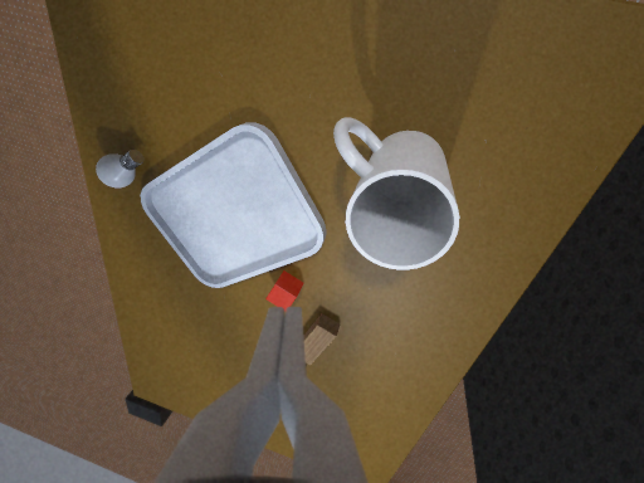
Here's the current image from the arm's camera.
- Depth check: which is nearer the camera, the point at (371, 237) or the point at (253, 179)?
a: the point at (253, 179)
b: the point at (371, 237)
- b: the point at (371, 237)
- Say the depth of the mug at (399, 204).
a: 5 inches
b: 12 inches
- b: 12 inches
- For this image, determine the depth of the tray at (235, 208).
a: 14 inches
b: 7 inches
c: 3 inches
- a: 14 inches
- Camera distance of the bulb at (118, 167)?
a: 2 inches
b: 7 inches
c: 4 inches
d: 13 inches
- d: 13 inches
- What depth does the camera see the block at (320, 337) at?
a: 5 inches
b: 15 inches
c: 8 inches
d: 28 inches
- b: 15 inches
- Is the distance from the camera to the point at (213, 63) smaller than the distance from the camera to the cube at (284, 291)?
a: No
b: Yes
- b: Yes
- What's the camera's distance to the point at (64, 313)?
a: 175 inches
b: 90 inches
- b: 90 inches
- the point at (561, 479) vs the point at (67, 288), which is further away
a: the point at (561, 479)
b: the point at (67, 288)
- b: the point at (67, 288)
